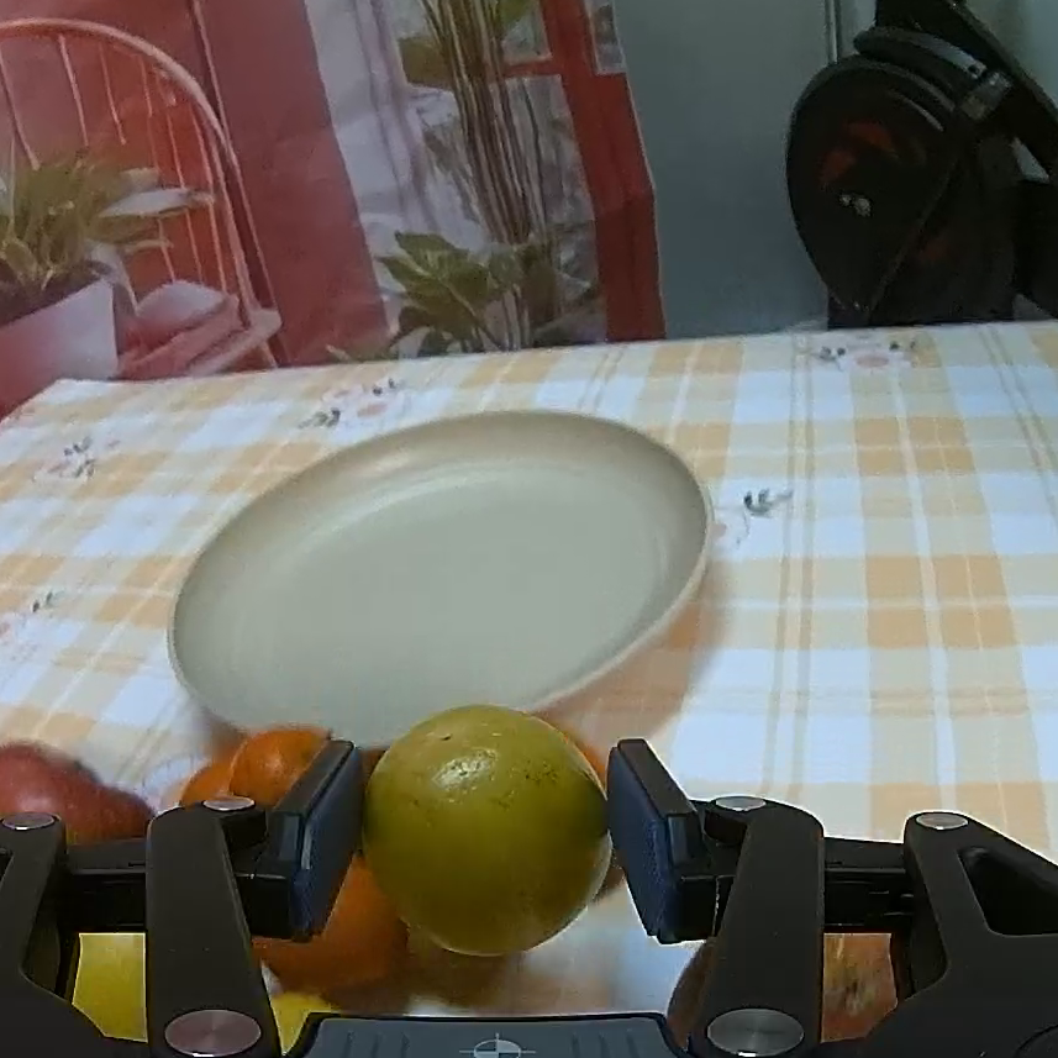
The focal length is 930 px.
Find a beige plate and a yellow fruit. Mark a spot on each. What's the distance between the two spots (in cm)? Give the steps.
Beige plate: at (436, 567), depth ≈ 35.0 cm
Yellow fruit: at (483, 806), depth ≈ 13.3 cm
Gap across the image ≈ 3.6 cm
Depth gap = 35.0 − 13.3 = 21.7 cm
Straight-line distance = √(gap across the image² + depth gap²) = √(3.6² + 21.7²) = 22.0 cm
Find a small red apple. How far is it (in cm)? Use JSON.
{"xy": [17, 778], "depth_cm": 21.5}
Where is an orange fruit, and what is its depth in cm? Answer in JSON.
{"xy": [359, 946], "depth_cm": 19.4}
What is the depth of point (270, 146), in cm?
78.3
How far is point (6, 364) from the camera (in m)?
0.70
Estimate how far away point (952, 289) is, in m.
1.20
